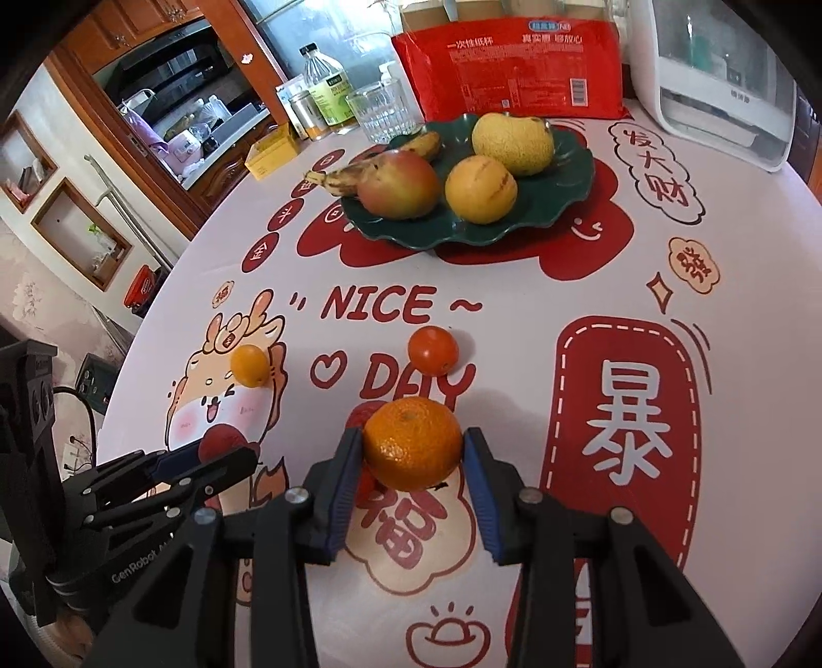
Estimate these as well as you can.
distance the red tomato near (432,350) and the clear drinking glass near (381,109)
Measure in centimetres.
approx 37.5 cm

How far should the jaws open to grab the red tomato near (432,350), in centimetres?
It's about 2.9 cm across.

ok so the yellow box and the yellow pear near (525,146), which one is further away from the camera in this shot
The farther one is the yellow box.

